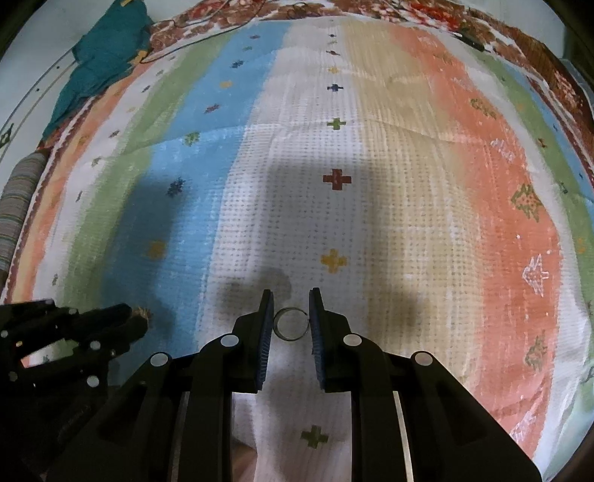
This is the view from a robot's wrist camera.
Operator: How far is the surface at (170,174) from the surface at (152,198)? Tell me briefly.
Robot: Best guess: 29 mm.
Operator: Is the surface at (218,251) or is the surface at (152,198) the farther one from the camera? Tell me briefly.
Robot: Looks like the surface at (152,198).
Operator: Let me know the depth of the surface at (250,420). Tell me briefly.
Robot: Approximately 113 mm.
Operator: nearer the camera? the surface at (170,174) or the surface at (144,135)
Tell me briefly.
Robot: The surface at (170,174), by the look of it.
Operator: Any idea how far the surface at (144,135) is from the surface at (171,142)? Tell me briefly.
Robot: Straight line: 67 mm.
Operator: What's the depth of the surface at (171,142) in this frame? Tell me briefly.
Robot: Looks like 214 mm.
